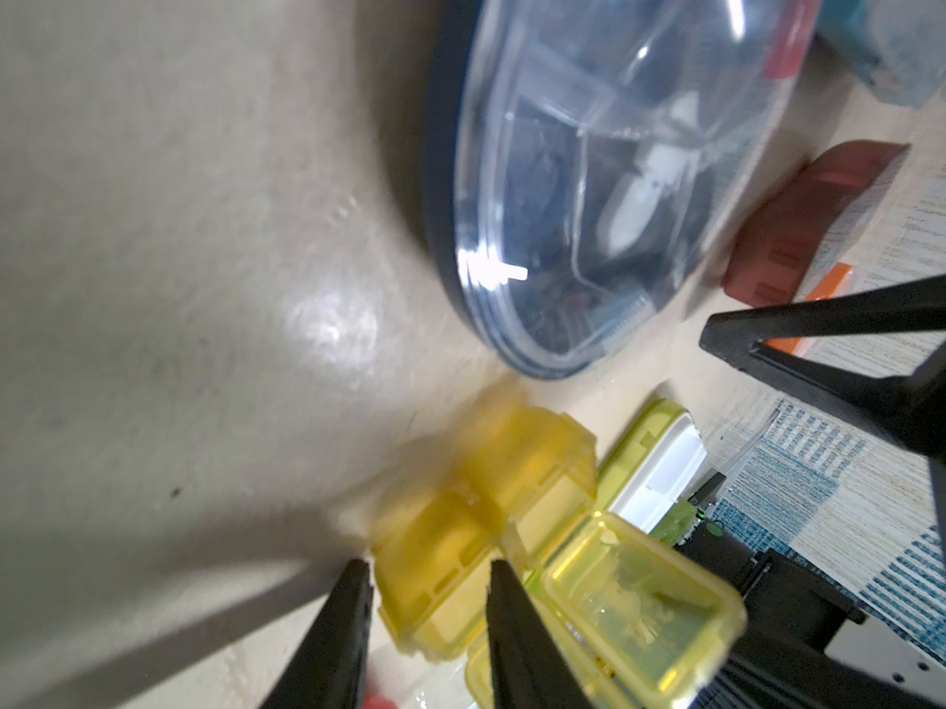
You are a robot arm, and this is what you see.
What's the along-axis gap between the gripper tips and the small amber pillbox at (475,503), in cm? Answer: 0.7 cm
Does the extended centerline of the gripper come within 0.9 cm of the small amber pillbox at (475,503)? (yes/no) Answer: no
